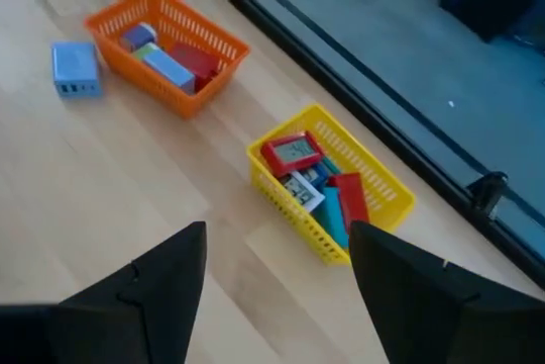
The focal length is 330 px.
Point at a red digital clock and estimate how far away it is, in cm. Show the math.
Position in the image: (291, 153)
Opposite edges: (286, 136), (298, 169)
Size in the image = sqrt((298 - 286)^2 + (169 - 136)^2) = 35 px
Real size ≈ 3.6 cm
Depth = focal length * real size / size in the image = 330 * 3.6 / 35 = 33.9 cm
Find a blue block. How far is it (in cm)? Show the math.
Position in the image: (76, 70)
Opposite edges: (74, 42), (77, 96)
Size in the image = sqrt((77 - 74)^2 + (96 - 42)^2) = 54 px
Real size ≈ 6.1 cm
Depth = focal length * real size / size in the image = 330 * 6.1 / 54 = 37.3 cm
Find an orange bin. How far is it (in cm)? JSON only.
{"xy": [182, 25], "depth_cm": 41.5}
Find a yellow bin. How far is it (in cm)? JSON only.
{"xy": [390, 198], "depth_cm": 35.4}
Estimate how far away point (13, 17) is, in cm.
39.9
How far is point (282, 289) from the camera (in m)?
0.321
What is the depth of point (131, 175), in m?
0.340
